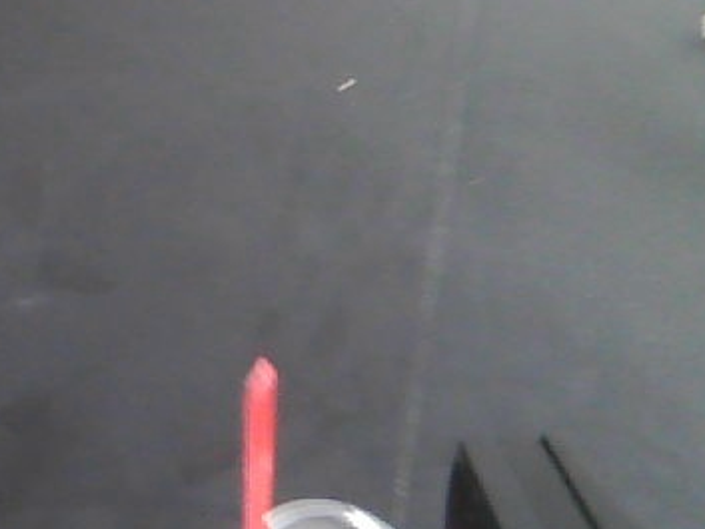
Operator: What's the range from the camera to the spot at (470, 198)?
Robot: About 39.3 cm
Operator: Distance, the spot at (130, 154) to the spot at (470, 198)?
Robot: About 14.2 cm
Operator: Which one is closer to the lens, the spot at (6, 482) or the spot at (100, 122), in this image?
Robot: The spot at (6, 482)
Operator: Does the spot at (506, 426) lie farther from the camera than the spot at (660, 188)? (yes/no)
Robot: No
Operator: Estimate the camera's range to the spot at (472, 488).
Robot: About 10.6 cm
